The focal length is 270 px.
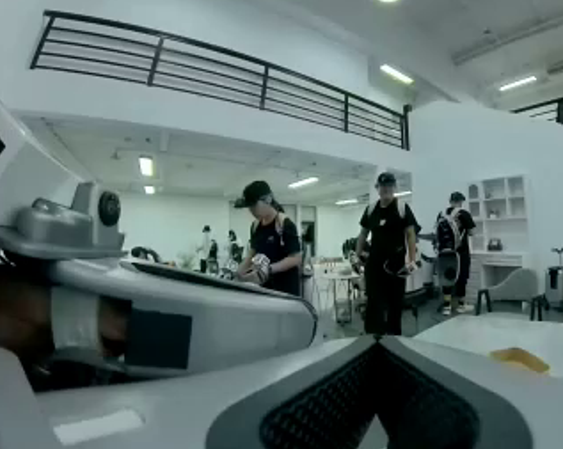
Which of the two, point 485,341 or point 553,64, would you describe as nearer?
point 485,341

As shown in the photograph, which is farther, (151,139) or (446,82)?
(446,82)

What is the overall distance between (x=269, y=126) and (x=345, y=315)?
264.6 centimetres

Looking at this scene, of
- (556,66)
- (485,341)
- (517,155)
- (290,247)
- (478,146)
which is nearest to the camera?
(485,341)

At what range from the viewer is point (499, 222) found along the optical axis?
2.983m

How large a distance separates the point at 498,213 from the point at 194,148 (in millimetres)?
4568

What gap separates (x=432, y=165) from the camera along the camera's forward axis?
4.086 meters

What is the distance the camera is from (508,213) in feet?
9.262

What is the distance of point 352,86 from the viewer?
4459mm

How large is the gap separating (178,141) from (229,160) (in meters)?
0.978

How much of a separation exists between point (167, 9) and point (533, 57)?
794.4 centimetres

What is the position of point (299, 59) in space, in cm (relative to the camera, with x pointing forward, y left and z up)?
(402.7, -14.4, 267.2)

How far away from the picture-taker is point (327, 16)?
13.142 ft

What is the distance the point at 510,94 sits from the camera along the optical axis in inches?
210.85

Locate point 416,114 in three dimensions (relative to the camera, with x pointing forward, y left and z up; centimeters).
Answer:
(450.2, -250.9, 218.5)

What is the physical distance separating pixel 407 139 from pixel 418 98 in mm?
2390

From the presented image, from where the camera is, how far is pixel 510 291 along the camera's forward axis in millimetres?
1520

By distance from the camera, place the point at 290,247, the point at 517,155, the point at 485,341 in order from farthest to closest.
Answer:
the point at 517,155 > the point at 290,247 > the point at 485,341

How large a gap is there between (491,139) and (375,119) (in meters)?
2.152

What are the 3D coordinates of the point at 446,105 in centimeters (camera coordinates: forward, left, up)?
(379.4, -275.3, 212.6)

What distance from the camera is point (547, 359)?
1.465 feet

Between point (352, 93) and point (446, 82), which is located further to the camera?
point (446, 82)

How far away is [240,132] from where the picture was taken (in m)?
3.475
